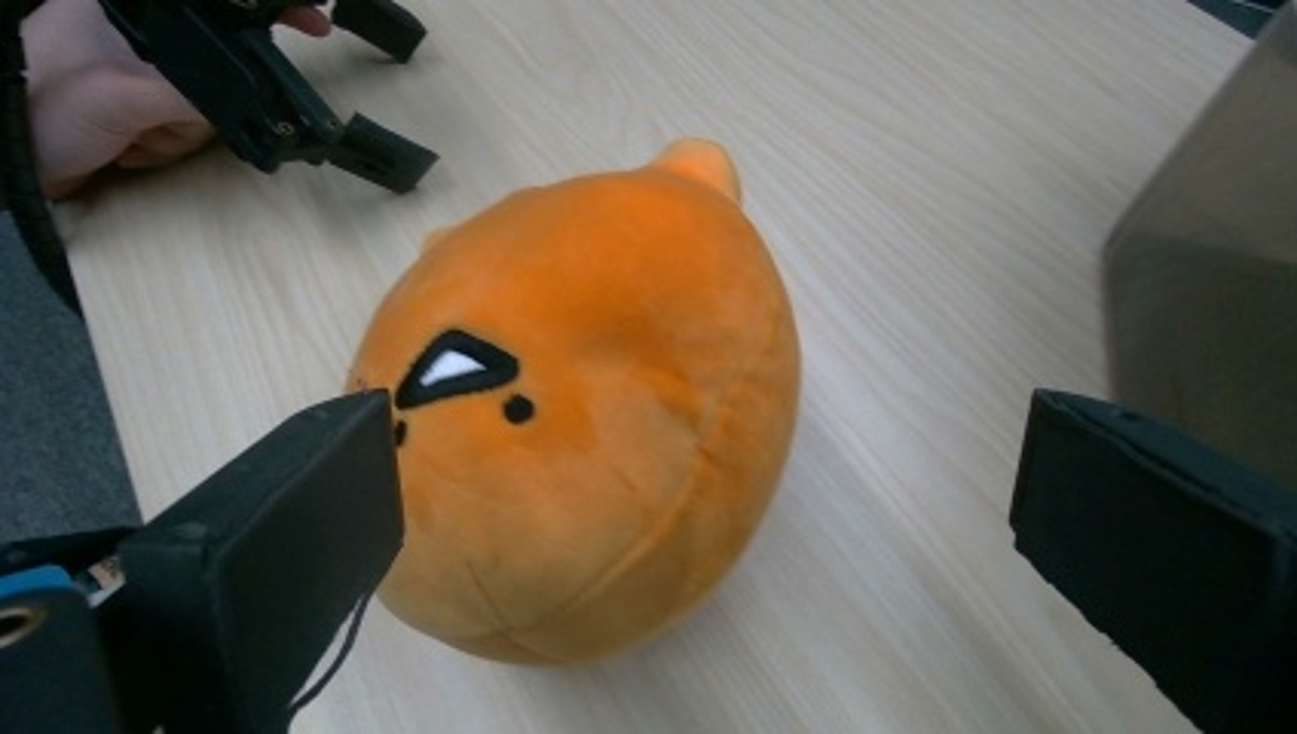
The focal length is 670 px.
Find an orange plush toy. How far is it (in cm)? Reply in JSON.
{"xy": [579, 350], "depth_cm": 14.1}
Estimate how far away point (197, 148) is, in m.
0.317
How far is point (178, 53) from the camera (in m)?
0.239
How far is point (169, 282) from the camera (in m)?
0.278
